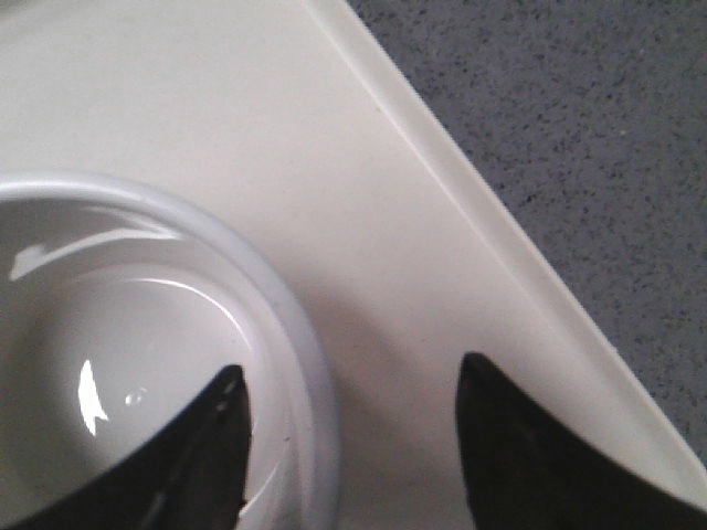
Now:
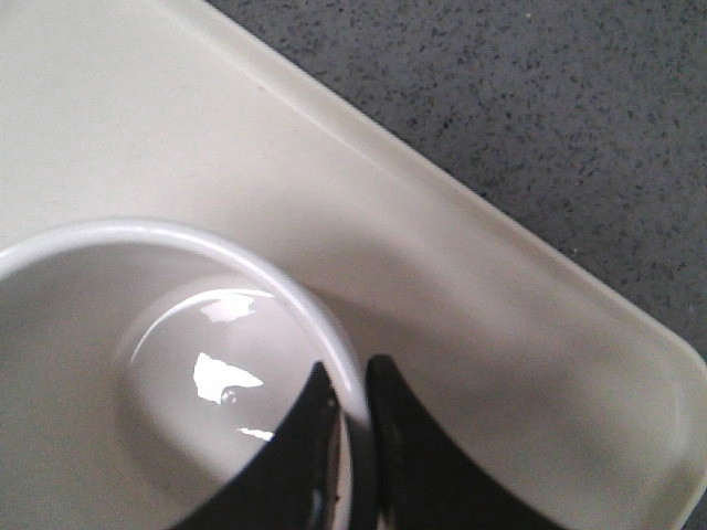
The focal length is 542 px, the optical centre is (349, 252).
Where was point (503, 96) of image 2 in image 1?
[585, 192]
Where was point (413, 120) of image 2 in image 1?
[502, 185]
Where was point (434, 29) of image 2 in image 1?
[540, 114]
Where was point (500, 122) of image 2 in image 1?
[577, 213]
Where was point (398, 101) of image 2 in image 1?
[493, 163]
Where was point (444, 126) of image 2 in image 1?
[528, 199]
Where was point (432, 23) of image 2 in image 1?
[540, 109]
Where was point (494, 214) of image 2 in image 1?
[559, 290]
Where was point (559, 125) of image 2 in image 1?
[627, 234]
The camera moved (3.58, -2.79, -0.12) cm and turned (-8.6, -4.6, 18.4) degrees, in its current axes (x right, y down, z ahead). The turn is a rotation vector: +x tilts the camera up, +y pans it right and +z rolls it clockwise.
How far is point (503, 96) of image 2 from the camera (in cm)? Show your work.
In image 1: (585, 192)
Lens distortion: small
Without the rotation = (585, 192) rotated by (8.6, 4.6, -18.4) degrees = (601, 19)
Shift in x = 601 - 503 = 98 px
Pixels from centre = 601 - 349 = 252 px
Depth = (focal length * move right - pixels from centre * move ahead) / shift = (542 * 3.58 - 252 * (-0.12)) / 98 = (1940.36 - (-30.24)) / 98 = 1970.6 / 98 = 20.1 cm
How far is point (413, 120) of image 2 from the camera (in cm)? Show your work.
In image 1: (502, 185)
Lens distortion: small
Without the rotation = (502, 185) rotated by (8.6, 4.6, -18.4) degrees = (512, 43)
Shift in x = 512 - 413 = 99 px
Pixels from centre = 512 - 349 = 163 px
Depth = (focal length * move right - pixels from centre * move ahead) / shift = (542 * 3.58 - 163 * (-0.12)) / 99 = (1940.36 - (-19.56)) / 99 = 1959.92 / 99 = 19.8 cm
